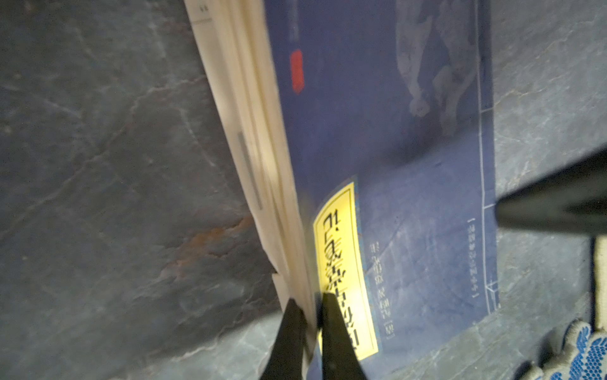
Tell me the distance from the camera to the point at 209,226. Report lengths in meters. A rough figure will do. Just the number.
0.09
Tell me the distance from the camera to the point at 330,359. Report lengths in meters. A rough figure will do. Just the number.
0.06
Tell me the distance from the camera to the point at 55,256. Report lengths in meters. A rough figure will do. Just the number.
0.07
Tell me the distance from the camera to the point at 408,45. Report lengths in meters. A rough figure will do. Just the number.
0.10
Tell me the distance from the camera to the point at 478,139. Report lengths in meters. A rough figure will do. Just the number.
0.12
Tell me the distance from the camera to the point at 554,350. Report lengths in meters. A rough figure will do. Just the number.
0.20
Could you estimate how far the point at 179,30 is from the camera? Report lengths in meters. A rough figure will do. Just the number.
0.07
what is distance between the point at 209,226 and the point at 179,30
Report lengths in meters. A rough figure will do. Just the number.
0.07
